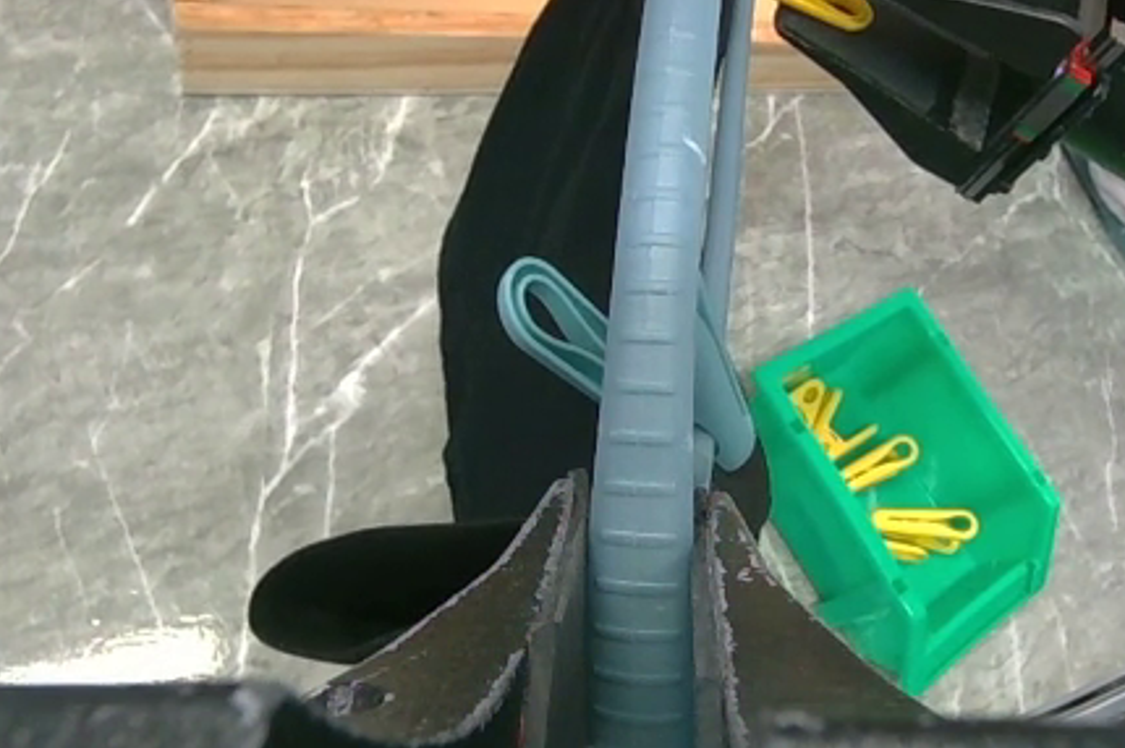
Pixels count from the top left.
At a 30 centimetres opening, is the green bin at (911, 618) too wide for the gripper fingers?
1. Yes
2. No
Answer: 2. No
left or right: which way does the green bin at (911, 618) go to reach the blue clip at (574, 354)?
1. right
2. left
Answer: 2. left
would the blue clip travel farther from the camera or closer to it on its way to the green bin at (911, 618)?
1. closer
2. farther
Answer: 2. farther
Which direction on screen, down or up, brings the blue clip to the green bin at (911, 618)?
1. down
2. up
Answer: 1. down
